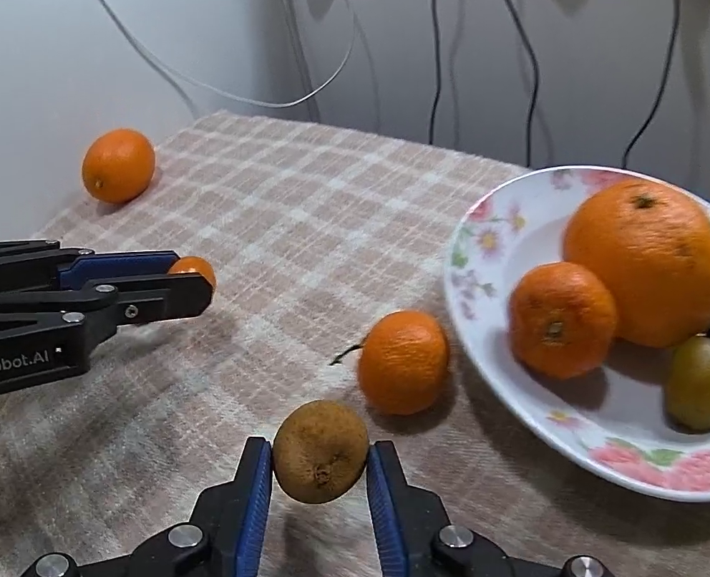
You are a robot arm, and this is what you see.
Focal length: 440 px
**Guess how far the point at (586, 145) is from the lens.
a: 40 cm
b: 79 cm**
a

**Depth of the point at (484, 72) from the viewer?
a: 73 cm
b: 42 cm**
b

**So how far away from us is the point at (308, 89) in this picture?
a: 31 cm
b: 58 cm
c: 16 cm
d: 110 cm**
b

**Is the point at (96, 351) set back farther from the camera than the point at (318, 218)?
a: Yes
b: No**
b

